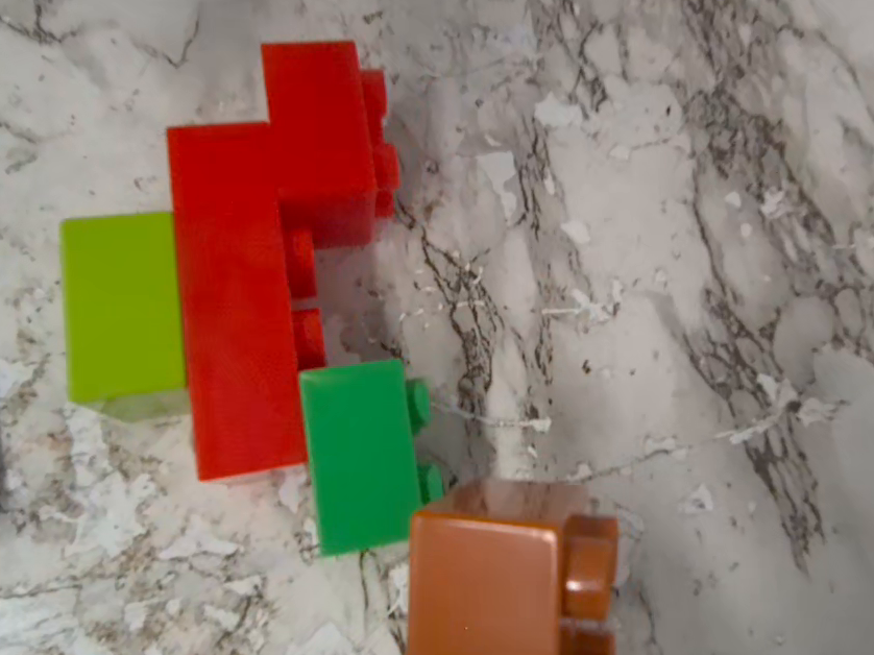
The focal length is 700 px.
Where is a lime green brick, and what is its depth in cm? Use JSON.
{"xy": [120, 307], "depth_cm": 12.6}
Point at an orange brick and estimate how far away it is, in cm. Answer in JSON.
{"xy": [490, 638], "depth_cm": 8.1}
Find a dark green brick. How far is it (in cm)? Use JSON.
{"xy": [360, 455], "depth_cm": 12.9}
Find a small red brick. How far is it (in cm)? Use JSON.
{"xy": [322, 139], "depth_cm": 13.8}
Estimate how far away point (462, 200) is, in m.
0.177
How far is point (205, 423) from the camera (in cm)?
12.4
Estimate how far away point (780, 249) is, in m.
0.193
